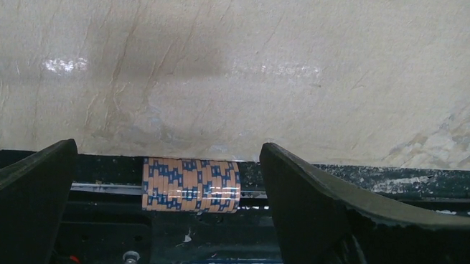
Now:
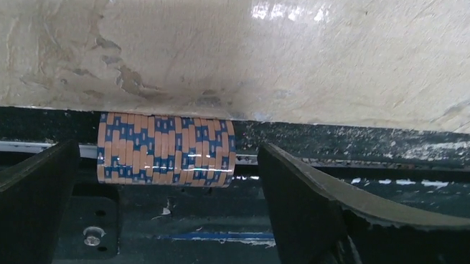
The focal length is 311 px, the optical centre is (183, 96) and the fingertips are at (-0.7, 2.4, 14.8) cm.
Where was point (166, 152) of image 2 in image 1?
[191, 184]
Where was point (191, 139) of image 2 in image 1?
[209, 175]
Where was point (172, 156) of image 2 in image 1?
[195, 187]
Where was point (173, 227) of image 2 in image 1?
[193, 254]
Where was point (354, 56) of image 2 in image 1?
[316, 114]
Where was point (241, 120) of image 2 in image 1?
[243, 161]
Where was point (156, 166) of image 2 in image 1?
[184, 195]
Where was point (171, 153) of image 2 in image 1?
[194, 185]
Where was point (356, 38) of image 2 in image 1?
[316, 102]
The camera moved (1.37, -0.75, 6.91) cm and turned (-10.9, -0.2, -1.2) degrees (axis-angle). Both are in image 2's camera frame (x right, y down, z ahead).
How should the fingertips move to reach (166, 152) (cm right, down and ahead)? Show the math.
Match in image 1: (191, 184)
Lens distortion: small
With the camera's turn undone = (191, 184) rotated by (10.9, 0.2, 1.2) degrees = (191, 123)
Parallax in y = 123 − 152 = -29 px
Pixels from centre = 123 − 96 = 27 px
Depth = (focal length × move down − pixels from centre × move ahead) / parallax = (311 × (-0.75) − 27 × 6.91) / (-29) = (-233.25 − 186.57) / (-29) = -419.82 / (-29) = 14.5 cm
Right of the camera = (x − centre x) × depth / focal length = (166 − 183) × 14.5 / 311 = -0.8 cm
Down from the camera = (y − centre y) × depth / focal length = (152 − 96) × 14.5 / 311 = 2.6 cm
Offset = (right, down, depth) − fingertips = (-0.8, 2.6, 14.5) − (-0.7, 2.4, 14.8) = (-0.1, 0.2, -0.3) cm
If I closed now, would that point be between the fingertips? yes
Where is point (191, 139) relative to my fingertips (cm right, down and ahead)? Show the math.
Match in image 1: (209, 175)
Lens distortion: small
With the camera's turn undone = (209, 175) rotated by (10.9, 0.2, 1.2) degrees = (208, 115)
Parallax in y = 115 − 139 = -24 px
Pixels from centre = 115 − 96 = 19 px
Depth = (focal length × move down − pixels from centre × move ahead) / parallax = (311 × (-0.75) − 19 × 6.91) / (-24) = (-233.25 − 131.29) / (-24) = -364.54 / (-24) = 15.2 cm
Right of the camera = (x − centre x) × depth / focal length = (191 − 183) × 15.2 / 311 = 0.4 cm
Down from the camera = (y − centre y) × depth / focal length = (139 − 96) × 15.2 / 311 = 2.1 cm
Offset = (right, down, depth) − fingertips = (0.4, 2.1, 15.2) − (-0.7, 2.4, 14.8) = (1.1, -0.3, 0.4) cm
If I closed now, would that point be between the fingertips? yes
